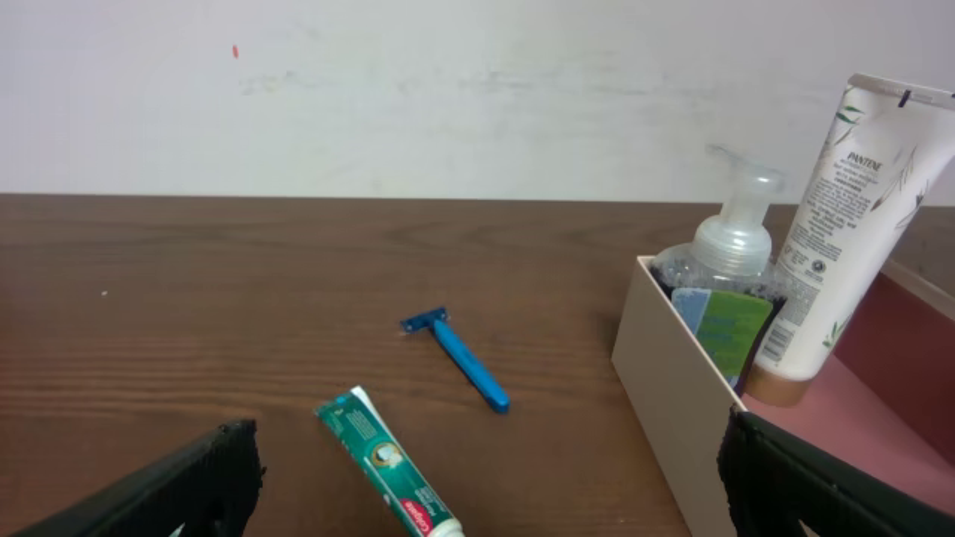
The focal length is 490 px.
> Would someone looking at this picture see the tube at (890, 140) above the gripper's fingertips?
yes
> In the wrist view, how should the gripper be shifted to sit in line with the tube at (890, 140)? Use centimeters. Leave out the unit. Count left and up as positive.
[-21.7, 2.2]
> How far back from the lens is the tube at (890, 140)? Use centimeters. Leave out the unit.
25.3
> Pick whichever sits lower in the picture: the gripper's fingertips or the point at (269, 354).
the gripper's fingertips
